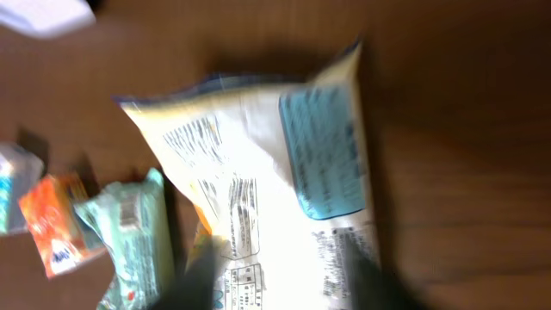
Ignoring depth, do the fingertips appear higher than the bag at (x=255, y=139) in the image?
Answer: Nope
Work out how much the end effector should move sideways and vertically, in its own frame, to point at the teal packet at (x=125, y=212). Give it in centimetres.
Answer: 10.4 centimetres to the left, 4.7 centimetres down
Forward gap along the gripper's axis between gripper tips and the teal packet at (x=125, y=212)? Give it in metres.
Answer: 0.088 metres
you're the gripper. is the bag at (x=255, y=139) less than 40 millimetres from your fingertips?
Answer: Nope
